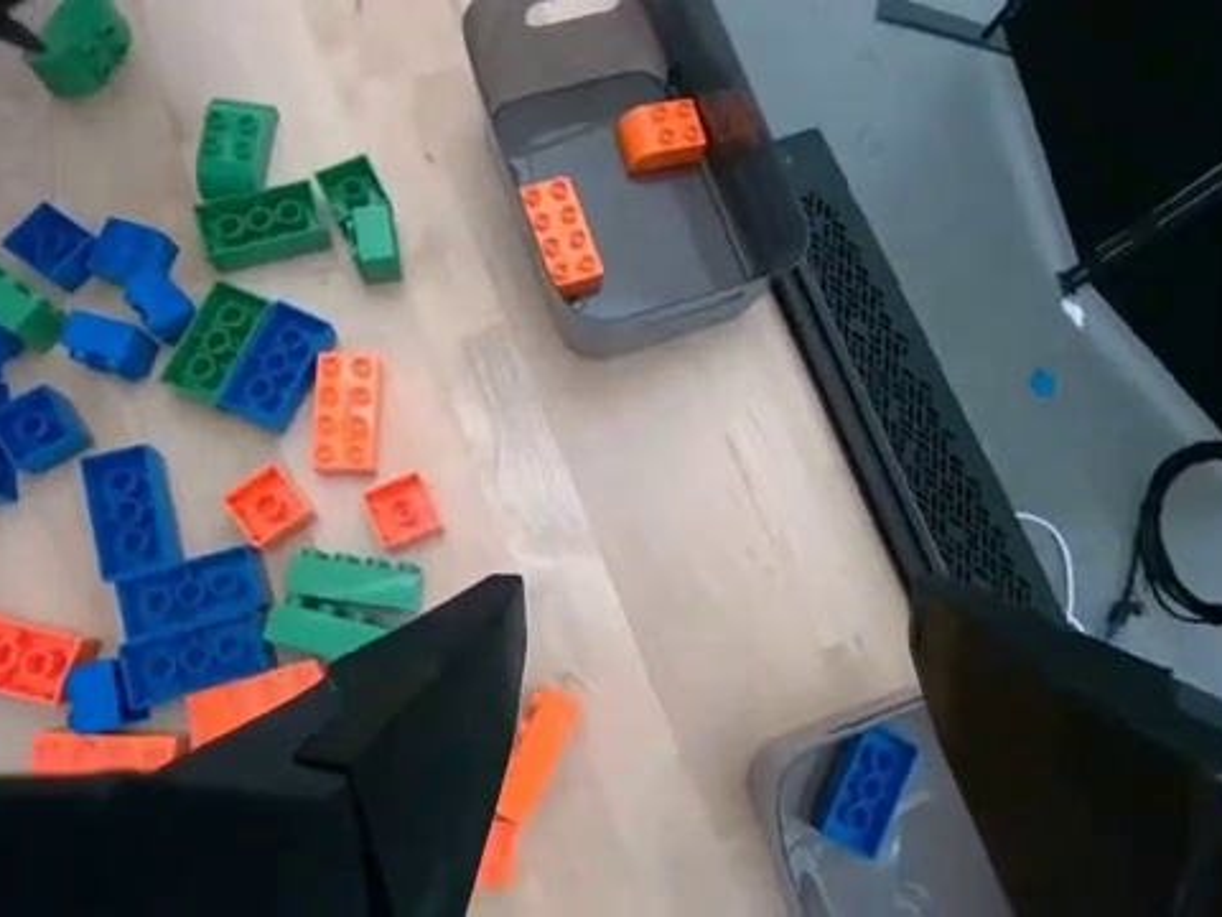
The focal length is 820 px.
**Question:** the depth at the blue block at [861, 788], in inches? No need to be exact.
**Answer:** About 16 inches

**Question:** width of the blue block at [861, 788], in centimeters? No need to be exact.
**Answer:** About 4 centimeters

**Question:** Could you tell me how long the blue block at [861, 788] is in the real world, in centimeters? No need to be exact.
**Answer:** About 6 centimeters

